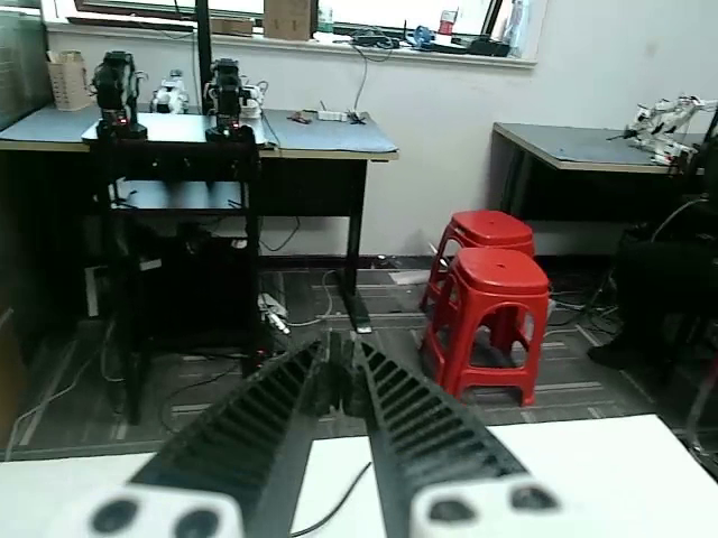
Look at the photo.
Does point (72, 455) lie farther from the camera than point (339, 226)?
No.

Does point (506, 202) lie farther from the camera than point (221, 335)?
Yes.

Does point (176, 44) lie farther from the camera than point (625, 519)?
Yes.

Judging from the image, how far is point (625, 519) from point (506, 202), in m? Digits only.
1.9

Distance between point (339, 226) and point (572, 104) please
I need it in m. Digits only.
1.2

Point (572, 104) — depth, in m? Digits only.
2.3

